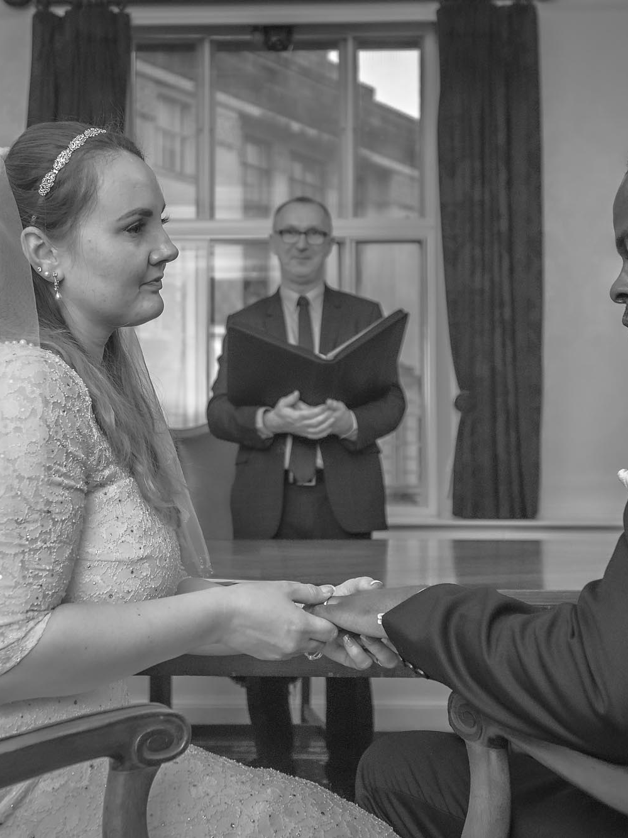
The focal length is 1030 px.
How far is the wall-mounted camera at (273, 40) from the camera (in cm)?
575.4
